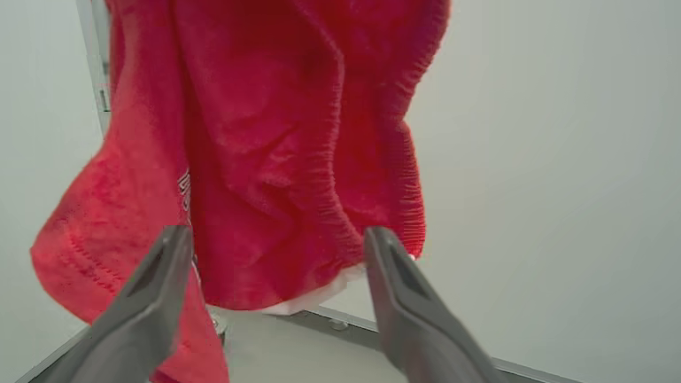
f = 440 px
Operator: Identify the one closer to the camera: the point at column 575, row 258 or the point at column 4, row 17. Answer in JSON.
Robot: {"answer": "point at column 4, row 17"}
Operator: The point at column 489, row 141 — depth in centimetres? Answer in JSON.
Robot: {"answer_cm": 56.3}
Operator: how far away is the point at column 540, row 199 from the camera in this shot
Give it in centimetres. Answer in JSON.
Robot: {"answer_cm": 57.3}
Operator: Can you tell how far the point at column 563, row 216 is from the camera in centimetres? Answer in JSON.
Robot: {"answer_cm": 57.1}
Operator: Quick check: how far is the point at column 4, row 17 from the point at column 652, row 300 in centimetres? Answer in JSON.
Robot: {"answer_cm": 84.6}
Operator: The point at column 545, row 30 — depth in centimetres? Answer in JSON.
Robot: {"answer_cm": 50.3}
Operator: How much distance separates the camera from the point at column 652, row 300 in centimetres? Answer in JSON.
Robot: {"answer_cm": 57.7}
